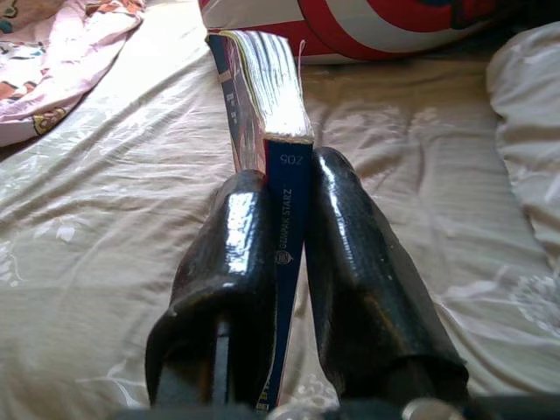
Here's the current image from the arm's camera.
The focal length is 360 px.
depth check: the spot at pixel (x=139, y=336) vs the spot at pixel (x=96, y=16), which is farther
The spot at pixel (x=96, y=16)
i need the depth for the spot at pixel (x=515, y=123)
43.8 centimetres
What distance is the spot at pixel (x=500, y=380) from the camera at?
28.8 centimetres
